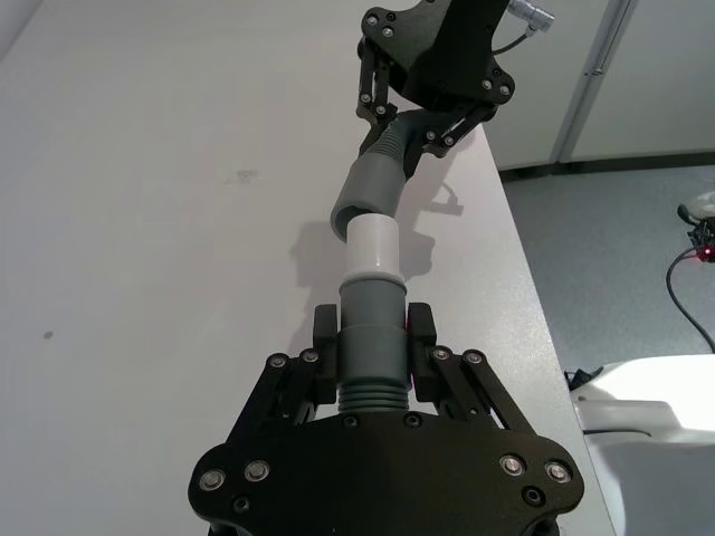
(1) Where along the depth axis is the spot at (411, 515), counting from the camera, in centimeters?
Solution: The spot at (411, 515) sits about 9.7 centimeters away.
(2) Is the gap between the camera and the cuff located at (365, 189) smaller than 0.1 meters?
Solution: no
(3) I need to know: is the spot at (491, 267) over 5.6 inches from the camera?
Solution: yes
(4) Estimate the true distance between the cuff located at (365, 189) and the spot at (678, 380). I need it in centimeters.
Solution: I get 59.1 centimeters.
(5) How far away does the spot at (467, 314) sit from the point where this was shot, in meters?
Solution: Somewhere near 0.280 meters.
